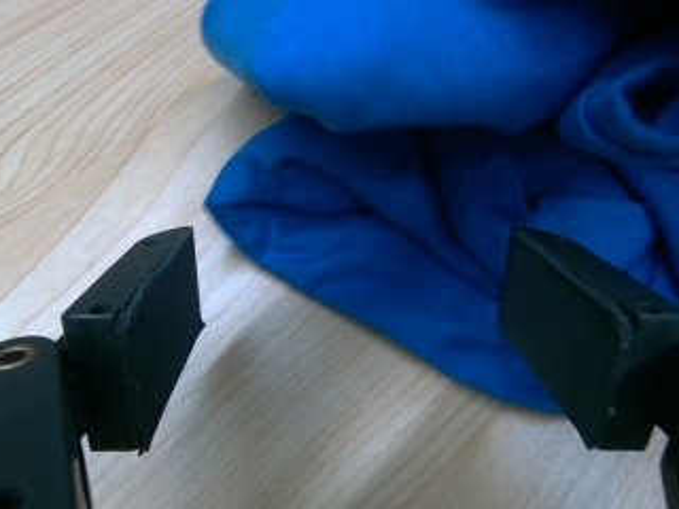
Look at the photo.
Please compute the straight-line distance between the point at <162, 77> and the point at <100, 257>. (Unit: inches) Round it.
3 in.

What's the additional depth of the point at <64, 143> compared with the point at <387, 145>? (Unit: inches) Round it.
1 in.

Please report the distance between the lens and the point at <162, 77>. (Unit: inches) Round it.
6 in.

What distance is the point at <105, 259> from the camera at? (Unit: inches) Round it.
5 in.

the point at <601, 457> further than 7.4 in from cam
No.

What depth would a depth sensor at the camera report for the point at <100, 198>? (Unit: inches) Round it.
5 in.

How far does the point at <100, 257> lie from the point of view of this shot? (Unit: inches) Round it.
5 in.

